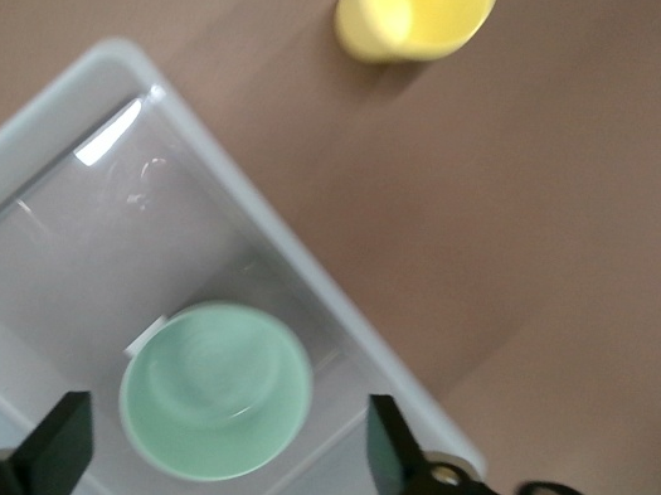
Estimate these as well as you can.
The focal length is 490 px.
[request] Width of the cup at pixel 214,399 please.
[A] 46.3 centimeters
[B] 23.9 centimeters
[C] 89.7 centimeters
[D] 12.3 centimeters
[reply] [D]
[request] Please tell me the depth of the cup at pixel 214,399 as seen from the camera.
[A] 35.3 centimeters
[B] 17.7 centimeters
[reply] [A]
